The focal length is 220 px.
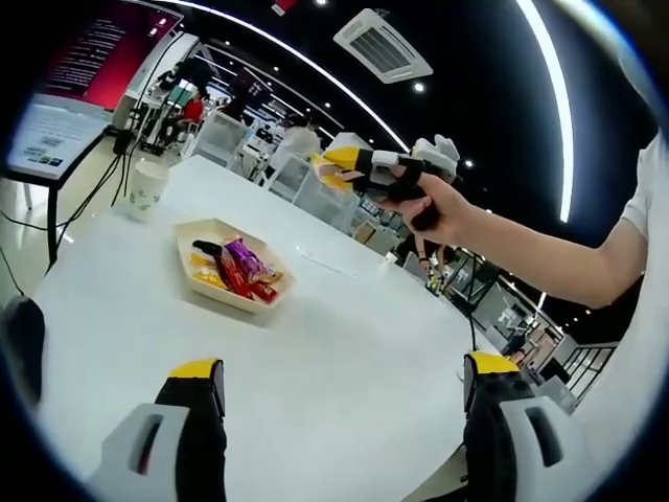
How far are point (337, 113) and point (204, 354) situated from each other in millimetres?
6073

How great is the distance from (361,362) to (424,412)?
156 millimetres

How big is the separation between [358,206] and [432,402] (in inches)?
51.12

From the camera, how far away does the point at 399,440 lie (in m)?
0.214

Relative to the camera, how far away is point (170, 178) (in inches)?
17.13

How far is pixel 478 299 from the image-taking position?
1.993 m

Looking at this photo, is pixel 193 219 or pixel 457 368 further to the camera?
pixel 457 368

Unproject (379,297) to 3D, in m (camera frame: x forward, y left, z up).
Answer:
(0.717, -0.131, -0.136)

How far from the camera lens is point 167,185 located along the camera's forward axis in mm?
395

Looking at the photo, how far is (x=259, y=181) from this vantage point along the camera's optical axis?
204.5 centimetres

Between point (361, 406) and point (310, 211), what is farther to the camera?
point (310, 211)

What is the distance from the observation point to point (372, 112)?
3.448 metres

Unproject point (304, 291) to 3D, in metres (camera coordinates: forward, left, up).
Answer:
(0.441, 0.073, -0.071)

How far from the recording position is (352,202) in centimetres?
144.1

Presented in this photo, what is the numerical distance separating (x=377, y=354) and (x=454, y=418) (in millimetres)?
229

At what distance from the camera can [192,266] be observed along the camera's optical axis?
0.251 meters

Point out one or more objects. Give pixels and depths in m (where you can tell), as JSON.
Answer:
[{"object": "white table", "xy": [335, 335], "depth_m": 0.369}, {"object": "yellow snack packet", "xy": [326, 176], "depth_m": 0.283}, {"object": "cream tray", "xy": [190, 227], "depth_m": 0.299}, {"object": "paper cup", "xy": [144, 186]}]

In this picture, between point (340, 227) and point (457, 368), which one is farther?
point (340, 227)
